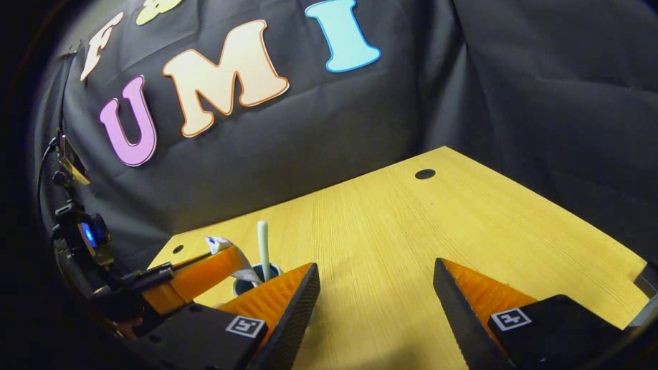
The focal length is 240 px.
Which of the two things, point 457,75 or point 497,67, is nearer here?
point 497,67

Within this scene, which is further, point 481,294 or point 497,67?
point 497,67

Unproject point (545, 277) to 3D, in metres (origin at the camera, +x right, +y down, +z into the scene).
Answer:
(0.248, 0.139, 0.161)

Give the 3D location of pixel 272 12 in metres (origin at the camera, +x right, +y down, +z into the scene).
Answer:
(-0.213, -0.582, 0.501)

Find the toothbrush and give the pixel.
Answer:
(264, 240)

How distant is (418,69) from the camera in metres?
0.591

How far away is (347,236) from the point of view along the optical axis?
16.89 inches

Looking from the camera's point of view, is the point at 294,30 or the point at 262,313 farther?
the point at 294,30

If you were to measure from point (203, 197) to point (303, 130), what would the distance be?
42.3 cm

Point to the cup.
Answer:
(274, 271)

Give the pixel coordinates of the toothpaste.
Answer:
(223,244)

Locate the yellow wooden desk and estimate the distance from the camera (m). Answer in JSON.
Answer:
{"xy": [431, 228], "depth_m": 0.356}

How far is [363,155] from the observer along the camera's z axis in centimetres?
68.6

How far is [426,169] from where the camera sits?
55.9cm

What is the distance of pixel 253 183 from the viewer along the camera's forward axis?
695mm

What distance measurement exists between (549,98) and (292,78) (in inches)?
29.37

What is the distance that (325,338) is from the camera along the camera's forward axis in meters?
0.235

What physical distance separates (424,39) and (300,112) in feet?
1.583

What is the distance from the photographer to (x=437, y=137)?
0.680 metres

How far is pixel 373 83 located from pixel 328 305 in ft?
2.057

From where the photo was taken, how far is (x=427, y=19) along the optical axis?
52.0 cm
